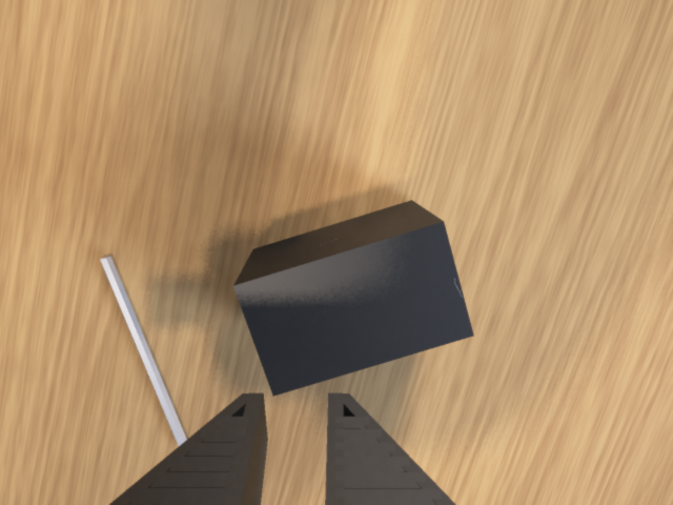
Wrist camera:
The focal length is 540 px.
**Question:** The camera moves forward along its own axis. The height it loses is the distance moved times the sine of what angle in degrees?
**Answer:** 77 deg

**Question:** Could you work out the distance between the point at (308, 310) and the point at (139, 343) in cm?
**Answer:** 8.4 cm

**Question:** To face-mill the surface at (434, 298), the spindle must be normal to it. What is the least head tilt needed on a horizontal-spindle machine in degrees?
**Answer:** 90 deg

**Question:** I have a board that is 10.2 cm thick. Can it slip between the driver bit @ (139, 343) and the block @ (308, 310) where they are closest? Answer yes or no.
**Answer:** no

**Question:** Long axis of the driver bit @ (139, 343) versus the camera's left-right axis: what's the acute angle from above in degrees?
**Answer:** 73 deg

